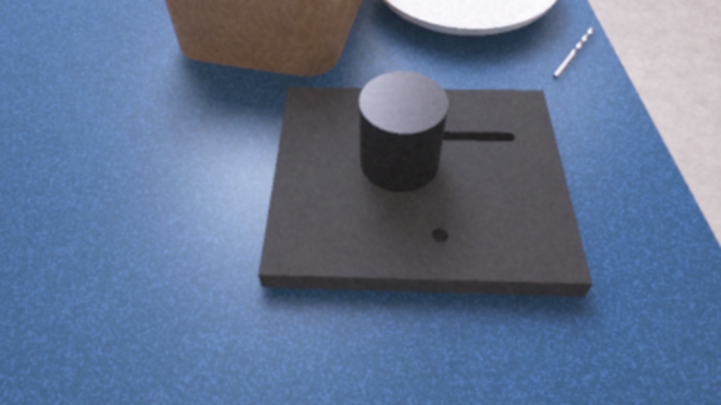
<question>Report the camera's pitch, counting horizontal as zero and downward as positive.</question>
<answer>About 54°.</answer>
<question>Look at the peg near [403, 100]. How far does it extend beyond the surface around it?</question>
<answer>About 5.1 cm.</answer>
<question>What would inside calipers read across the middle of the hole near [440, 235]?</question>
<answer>About 0.9 cm.</answer>
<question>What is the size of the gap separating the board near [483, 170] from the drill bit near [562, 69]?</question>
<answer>About 3.0 cm.</answer>
